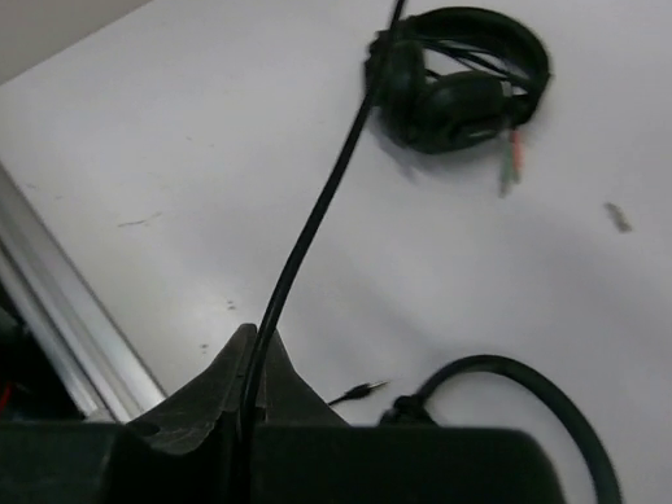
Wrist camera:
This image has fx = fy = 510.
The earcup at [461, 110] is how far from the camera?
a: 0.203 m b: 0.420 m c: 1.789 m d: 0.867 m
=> b
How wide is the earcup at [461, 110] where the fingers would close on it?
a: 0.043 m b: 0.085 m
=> b
